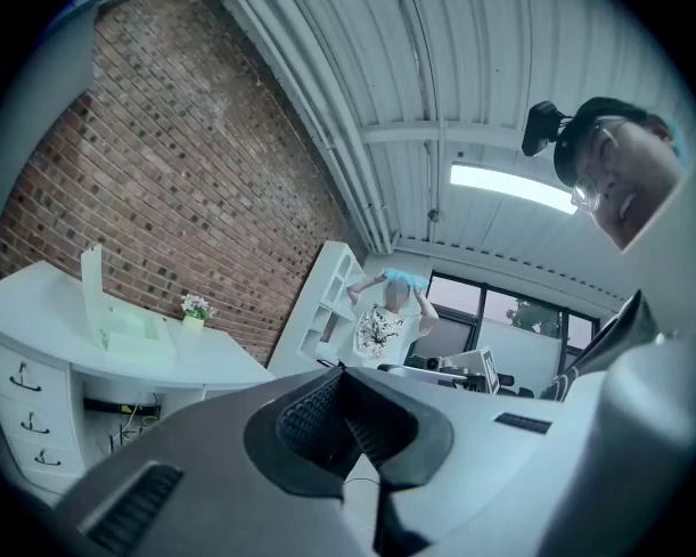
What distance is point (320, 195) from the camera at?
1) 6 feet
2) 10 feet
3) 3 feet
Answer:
1
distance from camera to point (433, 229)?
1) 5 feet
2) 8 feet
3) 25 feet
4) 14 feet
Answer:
2
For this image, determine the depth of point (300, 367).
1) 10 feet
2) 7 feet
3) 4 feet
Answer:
3
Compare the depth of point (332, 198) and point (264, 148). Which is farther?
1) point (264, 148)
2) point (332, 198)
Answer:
2
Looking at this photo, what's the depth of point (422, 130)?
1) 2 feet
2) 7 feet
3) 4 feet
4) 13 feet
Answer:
3
